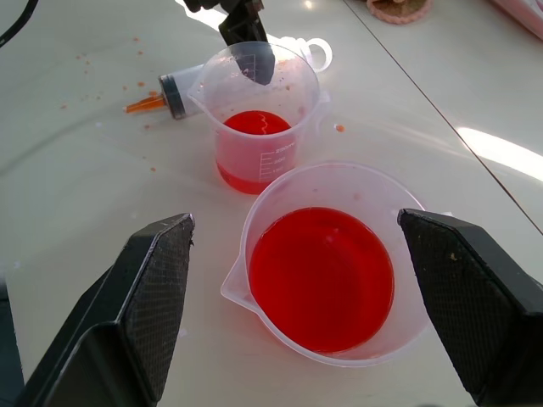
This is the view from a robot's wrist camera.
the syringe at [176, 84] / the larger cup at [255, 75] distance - 7.6 centimeters
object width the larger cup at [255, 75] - 8.2 centimeters
